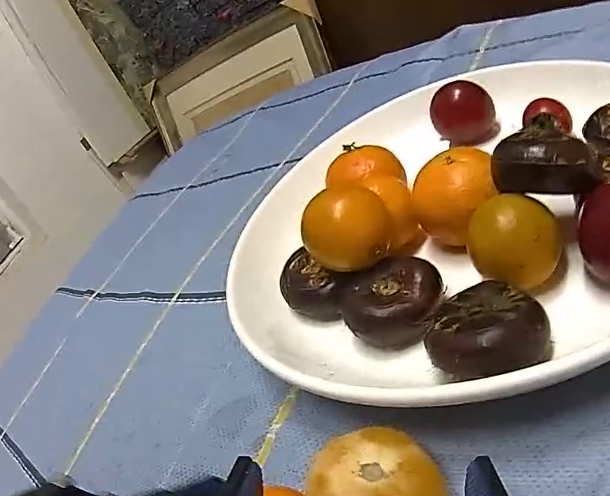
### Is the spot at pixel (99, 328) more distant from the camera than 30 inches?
no

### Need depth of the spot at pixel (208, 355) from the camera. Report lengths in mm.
274 millimetres

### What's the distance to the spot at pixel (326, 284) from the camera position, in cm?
21.6 centimetres

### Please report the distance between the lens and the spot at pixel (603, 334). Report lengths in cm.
14.2 centimetres

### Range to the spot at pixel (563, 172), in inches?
6.2 inches

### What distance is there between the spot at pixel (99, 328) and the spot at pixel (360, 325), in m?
0.292 metres

